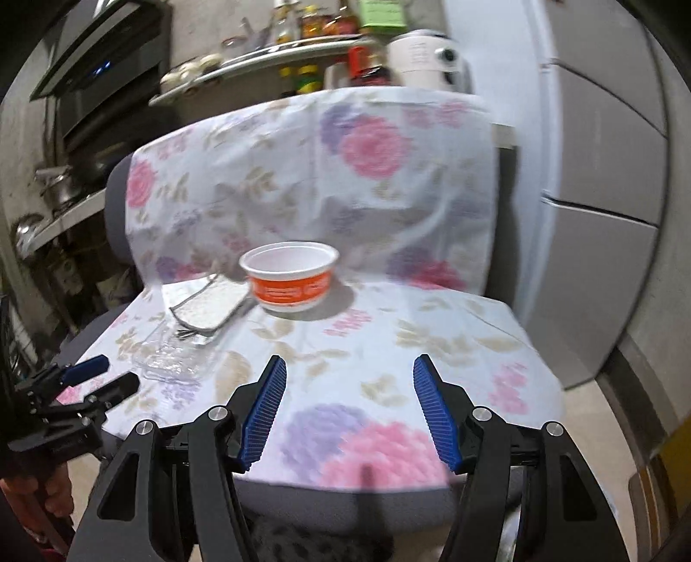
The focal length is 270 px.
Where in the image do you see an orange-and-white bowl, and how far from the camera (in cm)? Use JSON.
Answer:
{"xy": [289, 281], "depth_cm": 34.5}

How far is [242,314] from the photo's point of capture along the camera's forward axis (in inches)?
15.28

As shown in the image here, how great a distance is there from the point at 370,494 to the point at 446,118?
1.659 ft

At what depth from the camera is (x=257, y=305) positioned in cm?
40.9

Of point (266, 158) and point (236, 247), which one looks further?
point (236, 247)

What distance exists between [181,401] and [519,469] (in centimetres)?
35.1

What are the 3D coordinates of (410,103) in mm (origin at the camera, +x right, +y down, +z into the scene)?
(105, -320, 355)

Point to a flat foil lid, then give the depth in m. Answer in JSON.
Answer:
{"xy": [207, 307], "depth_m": 0.382}

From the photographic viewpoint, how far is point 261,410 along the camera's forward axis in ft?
0.266

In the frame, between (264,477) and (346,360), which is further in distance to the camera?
(346,360)

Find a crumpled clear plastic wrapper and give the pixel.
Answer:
(172, 359)

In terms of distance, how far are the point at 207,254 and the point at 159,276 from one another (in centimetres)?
17.3

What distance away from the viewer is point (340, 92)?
0.369 metres

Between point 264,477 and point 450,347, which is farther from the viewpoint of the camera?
point 450,347

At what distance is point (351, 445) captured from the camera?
8.17 inches

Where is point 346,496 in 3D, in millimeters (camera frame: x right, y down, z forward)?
(-1, 161, 168)

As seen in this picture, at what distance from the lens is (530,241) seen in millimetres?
451

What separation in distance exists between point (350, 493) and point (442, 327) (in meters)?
0.241

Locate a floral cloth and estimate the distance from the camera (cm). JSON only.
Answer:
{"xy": [345, 173], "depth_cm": 39.9}

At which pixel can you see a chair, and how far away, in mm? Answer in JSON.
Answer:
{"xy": [453, 328], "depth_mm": 333}

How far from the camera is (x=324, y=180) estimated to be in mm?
403

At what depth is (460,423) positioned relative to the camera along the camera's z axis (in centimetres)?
7.0
